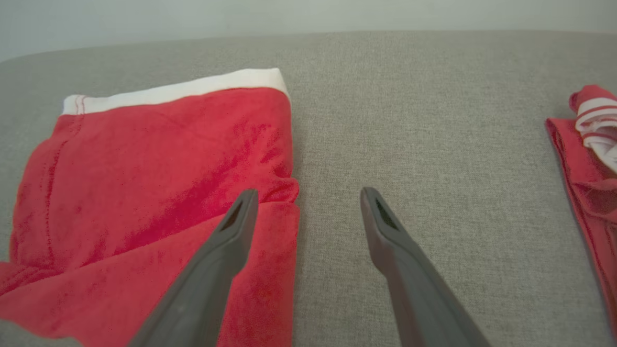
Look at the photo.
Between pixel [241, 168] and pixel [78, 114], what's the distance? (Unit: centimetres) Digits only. 12.4
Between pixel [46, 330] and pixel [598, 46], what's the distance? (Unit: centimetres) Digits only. 49.8
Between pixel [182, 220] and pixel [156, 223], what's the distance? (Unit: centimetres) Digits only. 1.4
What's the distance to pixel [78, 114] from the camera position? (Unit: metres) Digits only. 0.178
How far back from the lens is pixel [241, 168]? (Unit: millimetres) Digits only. 158
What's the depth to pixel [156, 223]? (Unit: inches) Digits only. 5.9
